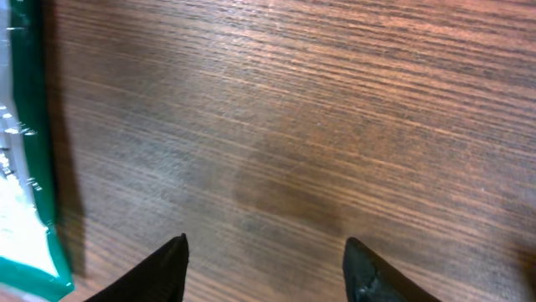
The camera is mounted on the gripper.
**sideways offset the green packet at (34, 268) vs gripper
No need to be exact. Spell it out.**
Left by fourteen centimetres

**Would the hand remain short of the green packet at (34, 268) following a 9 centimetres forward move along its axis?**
No

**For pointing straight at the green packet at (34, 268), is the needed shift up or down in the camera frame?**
Down

